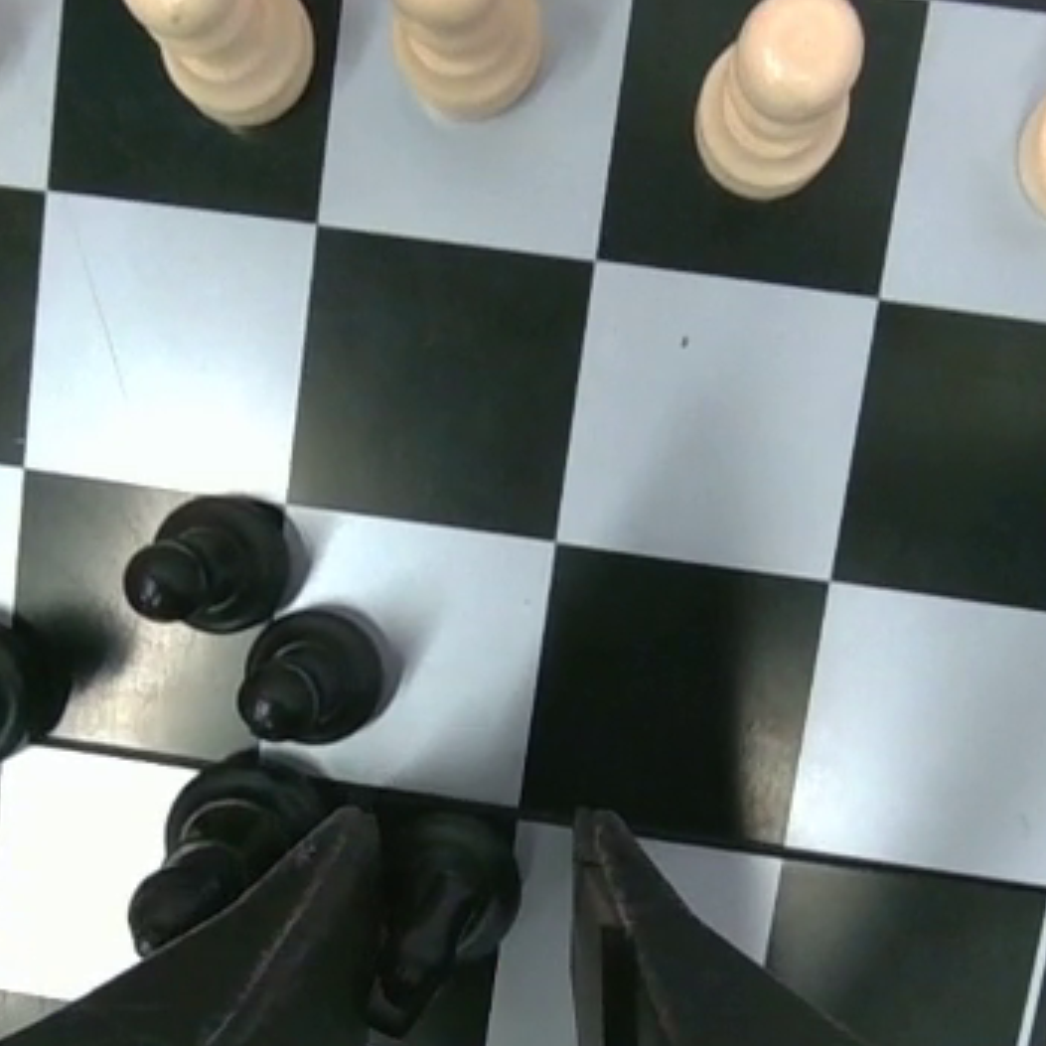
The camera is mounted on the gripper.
the black pawn at [207, 576] how wide
Answer in centimetres.

Side to side, the width of the black pawn at [207, 576] is about 1.5 cm.

Estimate the distance that separates the black pawn at [207, 576] and the board at [770, 484]. Answer in centimetres.

The black pawn at [207, 576] and the board at [770, 484] are 6.3 cm apart.

Find the depth of the black pawn at [207, 576]. Answer in centimetres.

The range from the camera to the black pawn at [207, 576] is 13.2 cm.

